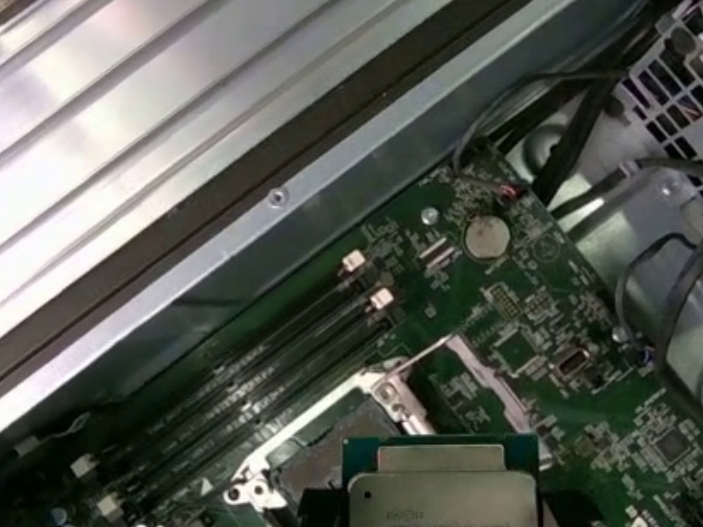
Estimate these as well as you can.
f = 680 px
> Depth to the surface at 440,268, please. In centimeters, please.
31.0
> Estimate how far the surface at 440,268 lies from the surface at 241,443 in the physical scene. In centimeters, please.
12.0
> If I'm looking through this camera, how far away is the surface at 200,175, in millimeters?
351
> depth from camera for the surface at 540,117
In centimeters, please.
32.3
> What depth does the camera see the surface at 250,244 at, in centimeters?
16.8
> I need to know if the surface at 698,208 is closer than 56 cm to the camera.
Yes
